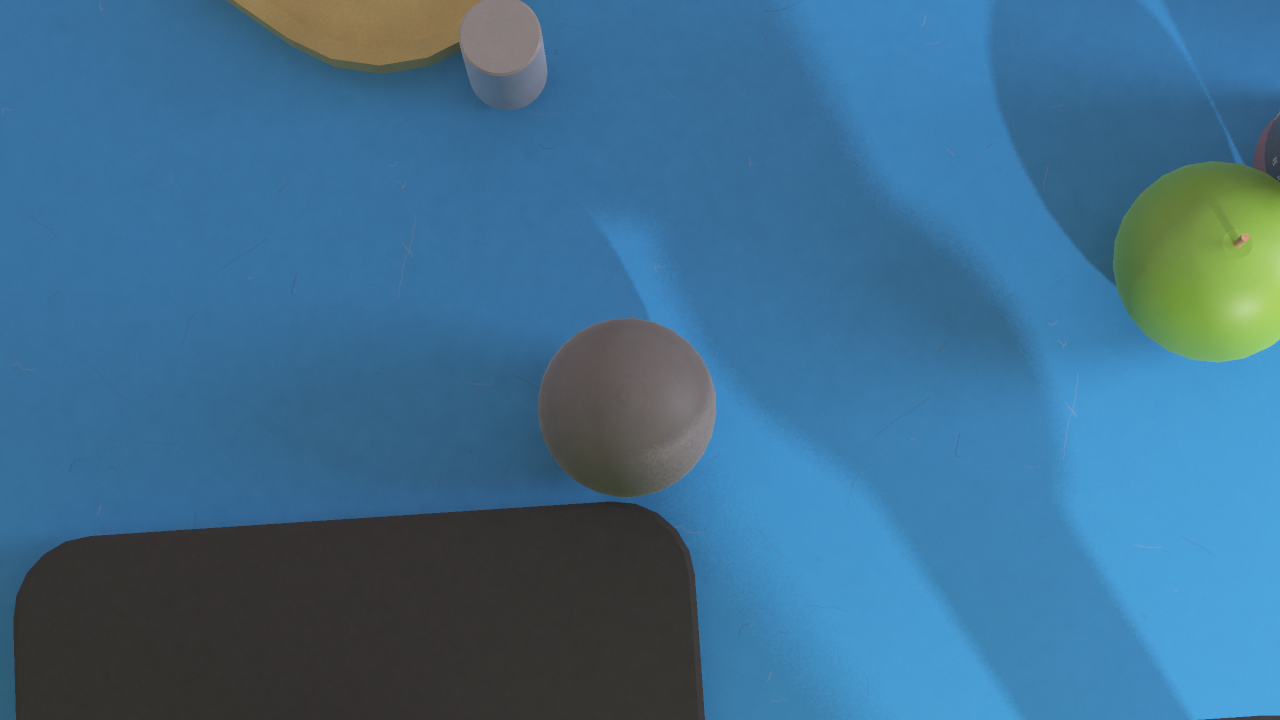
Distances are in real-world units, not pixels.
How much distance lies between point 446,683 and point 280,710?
0.054 m

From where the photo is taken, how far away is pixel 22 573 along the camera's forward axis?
78.3cm

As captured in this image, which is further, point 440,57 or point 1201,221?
point 440,57

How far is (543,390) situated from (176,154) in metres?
0.156

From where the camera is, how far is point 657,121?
804 millimetres

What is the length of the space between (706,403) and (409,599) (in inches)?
4.58

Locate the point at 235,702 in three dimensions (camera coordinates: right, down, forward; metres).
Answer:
(-0.129, 0.109, 0.766)

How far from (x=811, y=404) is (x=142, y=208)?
0.232 meters

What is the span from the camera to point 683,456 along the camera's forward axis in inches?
29.33

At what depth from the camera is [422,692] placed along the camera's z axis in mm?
767

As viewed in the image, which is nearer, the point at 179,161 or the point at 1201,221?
the point at 1201,221

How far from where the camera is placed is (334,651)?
76.9 centimetres

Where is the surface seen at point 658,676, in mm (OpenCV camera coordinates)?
(6, 101, 767)

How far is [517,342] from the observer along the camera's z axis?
79.4 centimetres

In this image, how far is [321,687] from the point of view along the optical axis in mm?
767

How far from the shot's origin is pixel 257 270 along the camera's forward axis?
0.797 m

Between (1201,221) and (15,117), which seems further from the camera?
(15,117)
